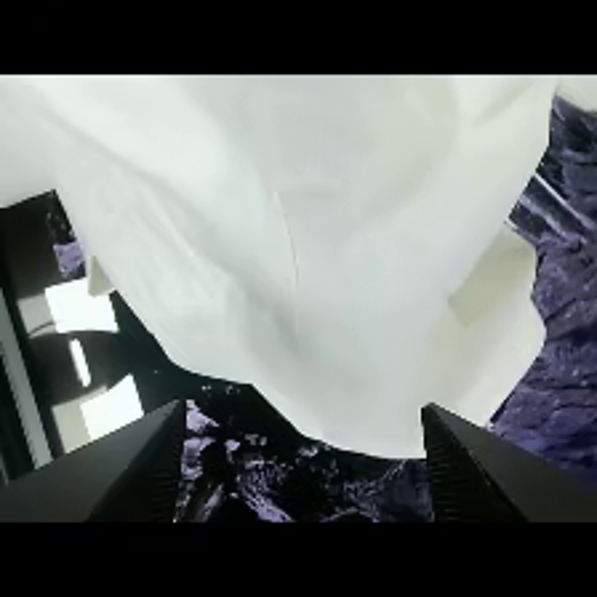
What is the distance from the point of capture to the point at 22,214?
379 millimetres

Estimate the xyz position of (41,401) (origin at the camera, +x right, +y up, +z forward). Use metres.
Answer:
(-0.145, -0.046, 0.404)

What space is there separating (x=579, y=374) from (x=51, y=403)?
1.158 feet

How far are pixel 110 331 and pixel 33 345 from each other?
51mm

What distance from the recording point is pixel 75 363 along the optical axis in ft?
1.305

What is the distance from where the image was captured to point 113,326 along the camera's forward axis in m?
0.393

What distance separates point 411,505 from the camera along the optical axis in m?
0.438

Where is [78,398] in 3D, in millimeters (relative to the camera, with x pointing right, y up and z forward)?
(-120, -44, 402)

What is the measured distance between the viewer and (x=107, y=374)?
399 mm

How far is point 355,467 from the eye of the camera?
1.411 feet

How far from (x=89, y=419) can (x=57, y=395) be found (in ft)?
0.086

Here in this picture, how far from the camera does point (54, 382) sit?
401mm

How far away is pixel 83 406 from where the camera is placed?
40.3 cm

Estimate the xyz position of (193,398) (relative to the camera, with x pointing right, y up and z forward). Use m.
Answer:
(-0.045, -0.044, 0.406)

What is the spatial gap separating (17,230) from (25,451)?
5.75 inches

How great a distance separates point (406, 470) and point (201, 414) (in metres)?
0.151

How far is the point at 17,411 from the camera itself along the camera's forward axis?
0.404 meters

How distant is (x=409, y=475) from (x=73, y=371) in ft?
0.794
